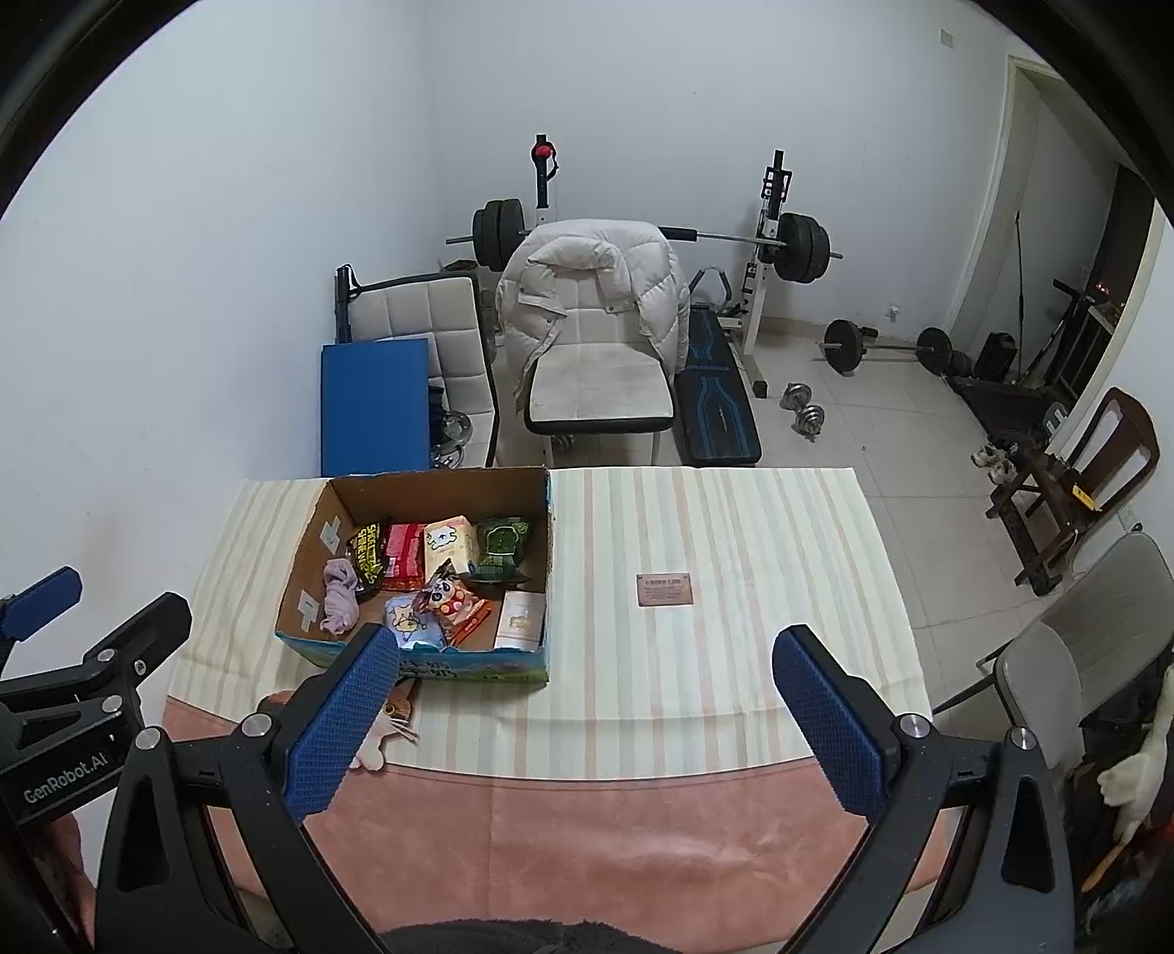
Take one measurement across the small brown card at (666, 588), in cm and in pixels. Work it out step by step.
Physical size ≈ 7.4 cm
Endpoints: (637, 590), (691, 588)
Size in pixels = √((691 − 637)² + (590 − 588)²) = 54 px
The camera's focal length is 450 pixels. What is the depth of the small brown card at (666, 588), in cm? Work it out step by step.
Distance = focal length × physical size ÷ size in pixels = 450 × 7.4 ÷ 54 = 61.7 cm
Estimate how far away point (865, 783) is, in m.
0.060
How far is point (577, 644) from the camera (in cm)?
54.0
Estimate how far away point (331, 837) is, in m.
0.364
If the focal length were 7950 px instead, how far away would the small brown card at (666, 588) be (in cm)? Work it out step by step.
Distance = focal length × physical size ÷ size in pixels = 7950 × 7.4 ÷ 54 = 1089.4 cm
